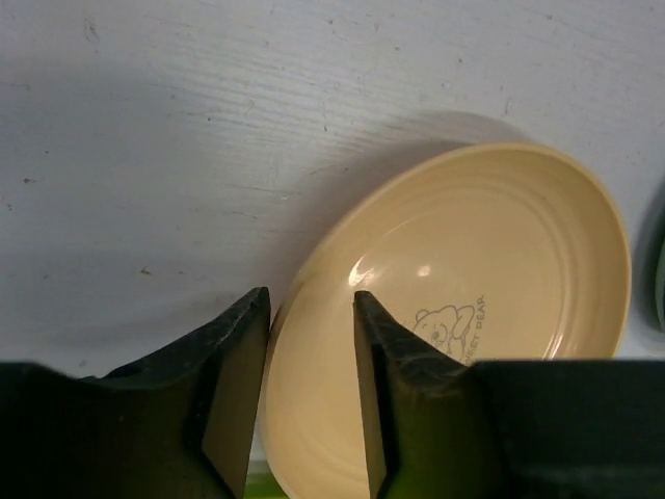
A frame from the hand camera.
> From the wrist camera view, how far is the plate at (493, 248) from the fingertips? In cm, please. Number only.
10.2
